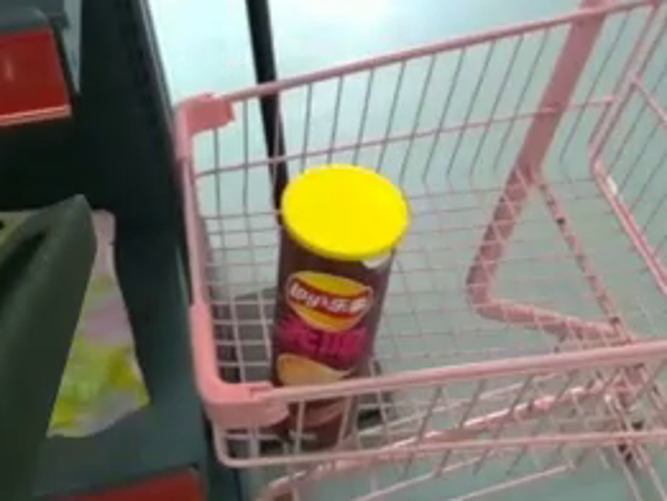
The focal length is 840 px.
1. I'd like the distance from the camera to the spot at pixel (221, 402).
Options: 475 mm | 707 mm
475 mm
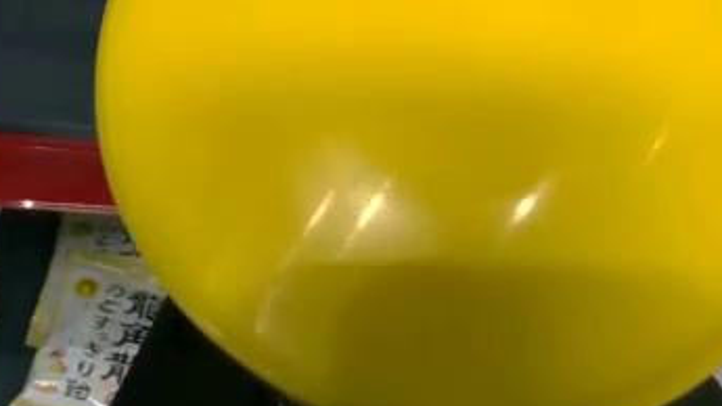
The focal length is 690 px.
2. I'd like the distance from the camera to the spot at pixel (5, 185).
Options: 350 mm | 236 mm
350 mm
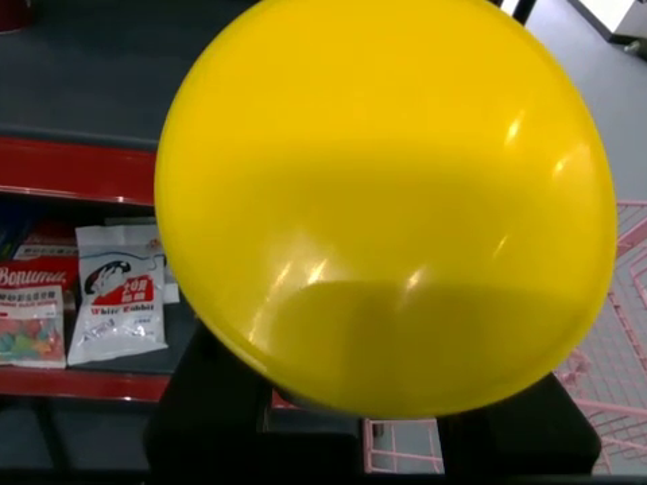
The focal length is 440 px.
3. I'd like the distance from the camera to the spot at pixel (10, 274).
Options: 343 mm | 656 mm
656 mm
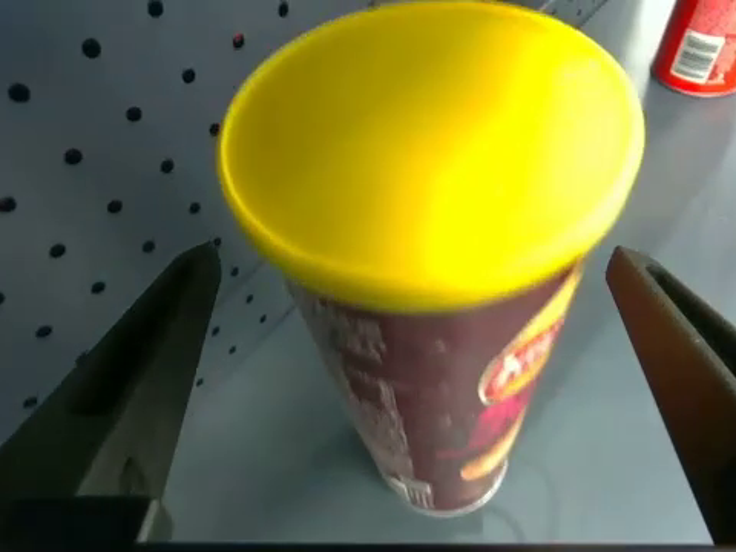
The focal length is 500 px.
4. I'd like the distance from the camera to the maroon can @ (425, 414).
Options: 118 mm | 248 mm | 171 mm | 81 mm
118 mm
